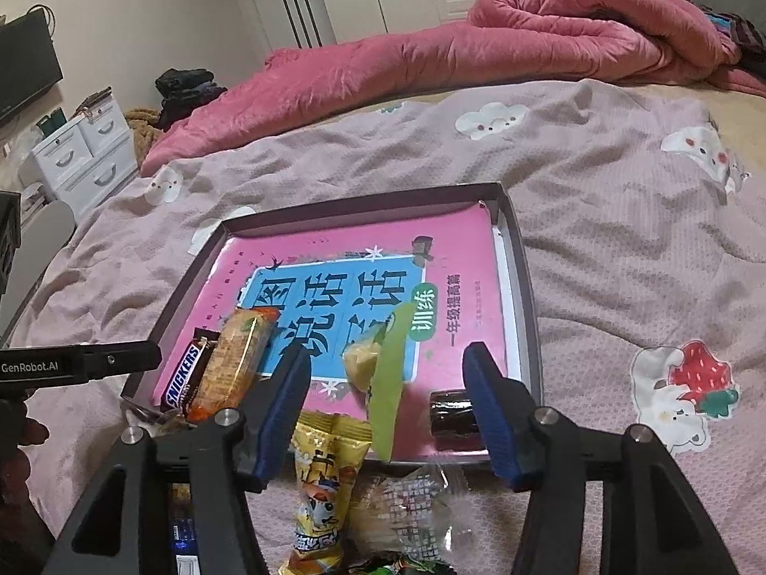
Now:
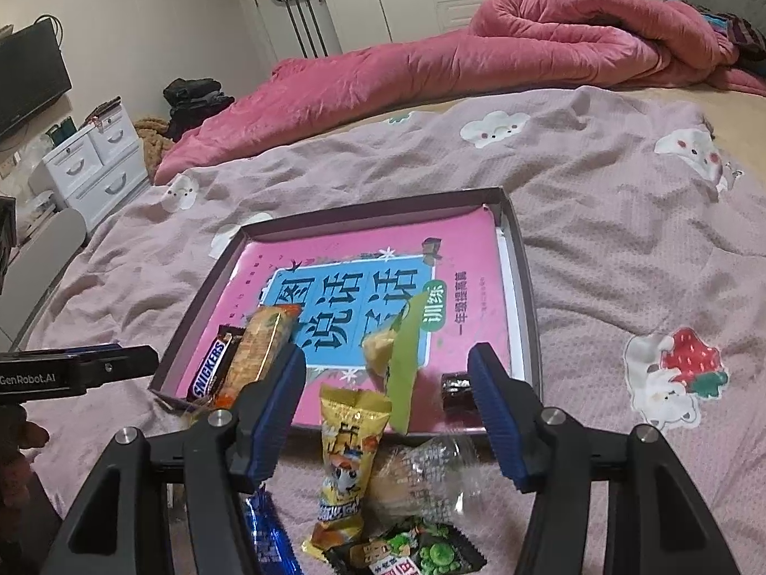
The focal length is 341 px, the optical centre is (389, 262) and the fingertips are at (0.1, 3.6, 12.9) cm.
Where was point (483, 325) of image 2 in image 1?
[478, 335]
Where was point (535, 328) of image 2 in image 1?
[535, 338]
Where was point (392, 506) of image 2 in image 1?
[373, 540]
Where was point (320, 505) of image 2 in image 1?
[295, 533]
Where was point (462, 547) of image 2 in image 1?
out of view
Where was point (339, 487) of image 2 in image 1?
[315, 518]
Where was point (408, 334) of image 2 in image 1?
[393, 346]
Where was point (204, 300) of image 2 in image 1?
[181, 300]
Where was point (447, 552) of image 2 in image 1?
out of view
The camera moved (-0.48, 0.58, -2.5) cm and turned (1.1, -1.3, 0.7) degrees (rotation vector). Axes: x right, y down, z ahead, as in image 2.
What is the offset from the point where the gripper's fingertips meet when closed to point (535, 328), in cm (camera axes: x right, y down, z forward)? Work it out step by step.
In image 1: (535, 338)
Lens distortion: too large to triangulate
Depth: about 18.9 cm
Right of the camera: about 8.8 cm
Down from the camera: about 4.0 cm
Offset = (right, down, depth) - fingertips = (8.8, 4.0, 18.9) - (0.1, 3.6, 12.9) = (8.7, 0.4, 6.0) cm
Would closing now pinch that exact spot? no
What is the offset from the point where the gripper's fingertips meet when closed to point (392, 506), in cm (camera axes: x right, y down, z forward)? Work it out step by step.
In image 1: (373, 540)
Lens distortion: too large to triangulate
Depth: about 13.7 cm
Right of the camera: about 0.1 cm
Down from the camera: about 12.1 cm
Offset = (right, down, depth) - fingertips = (0.1, 12.1, 13.7) - (0.1, 3.6, 12.9) = (0.0, 8.5, 0.8) cm
Would closing now pinch that exact spot? no
